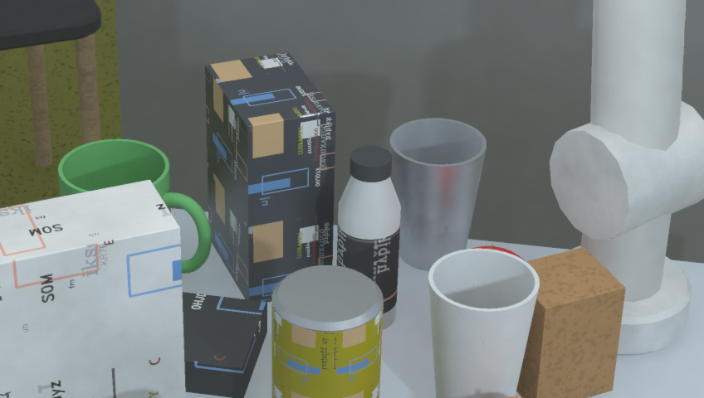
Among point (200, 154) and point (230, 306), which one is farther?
point (200, 154)

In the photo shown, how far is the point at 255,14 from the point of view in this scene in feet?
5.177

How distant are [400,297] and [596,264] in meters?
0.182

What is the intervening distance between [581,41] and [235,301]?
43.0cm

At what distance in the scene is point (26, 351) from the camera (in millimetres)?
1073

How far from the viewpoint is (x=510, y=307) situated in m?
1.157

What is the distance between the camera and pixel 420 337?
1318 millimetres

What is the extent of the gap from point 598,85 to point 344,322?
254 mm

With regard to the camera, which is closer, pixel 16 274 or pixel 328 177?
pixel 16 274

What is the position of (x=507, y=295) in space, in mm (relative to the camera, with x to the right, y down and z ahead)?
(107, 67, 1221)

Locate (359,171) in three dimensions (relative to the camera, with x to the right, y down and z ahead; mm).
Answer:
(5, -20, 1259)

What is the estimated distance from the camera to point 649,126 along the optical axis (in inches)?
48.37

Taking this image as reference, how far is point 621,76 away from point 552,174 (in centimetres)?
10.3

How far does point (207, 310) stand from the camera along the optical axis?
4.238 feet

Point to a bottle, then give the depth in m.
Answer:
[371, 224], 1.271 m

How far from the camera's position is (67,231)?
106.4cm

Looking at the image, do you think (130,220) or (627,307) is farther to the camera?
(627,307)

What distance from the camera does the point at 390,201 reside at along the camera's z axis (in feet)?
4.179
